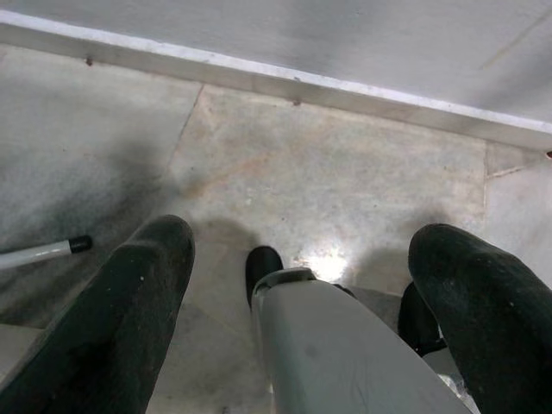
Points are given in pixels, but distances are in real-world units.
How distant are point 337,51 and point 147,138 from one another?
36.6cm

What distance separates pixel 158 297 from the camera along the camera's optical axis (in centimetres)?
7.3

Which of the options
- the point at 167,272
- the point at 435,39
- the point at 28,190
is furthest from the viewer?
the point at 28,190

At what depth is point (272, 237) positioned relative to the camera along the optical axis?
653 millimetres

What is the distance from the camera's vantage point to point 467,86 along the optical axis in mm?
520

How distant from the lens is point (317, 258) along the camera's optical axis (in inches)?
25.97

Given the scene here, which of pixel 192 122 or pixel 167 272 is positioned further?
pixel 192 122

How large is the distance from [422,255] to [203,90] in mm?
617

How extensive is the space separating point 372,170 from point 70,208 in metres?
0.560

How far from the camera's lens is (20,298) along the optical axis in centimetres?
60.5

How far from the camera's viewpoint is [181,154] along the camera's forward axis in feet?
2.088

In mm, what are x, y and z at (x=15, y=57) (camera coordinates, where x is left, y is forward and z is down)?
(479, 623, -270)

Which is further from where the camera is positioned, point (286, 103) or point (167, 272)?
point (286, 103)

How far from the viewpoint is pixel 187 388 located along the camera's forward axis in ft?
2.047

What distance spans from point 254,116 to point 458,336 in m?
0.605

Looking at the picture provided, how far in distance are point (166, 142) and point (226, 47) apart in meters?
0.204

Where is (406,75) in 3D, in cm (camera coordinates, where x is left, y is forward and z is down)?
(-18.4, 51.8, -19.5)

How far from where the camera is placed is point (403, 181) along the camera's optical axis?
2.236 ft

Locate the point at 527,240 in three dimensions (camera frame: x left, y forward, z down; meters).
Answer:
(-0.486, 0.694, 0.065)

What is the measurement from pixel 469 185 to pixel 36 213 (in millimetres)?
811

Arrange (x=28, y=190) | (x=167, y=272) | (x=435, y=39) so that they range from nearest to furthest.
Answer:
(x=167, y=272) < (x=435, y=39) < (x=28, y=190)

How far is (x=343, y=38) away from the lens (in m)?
0.456

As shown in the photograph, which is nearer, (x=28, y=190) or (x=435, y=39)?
(x=435, y=39)
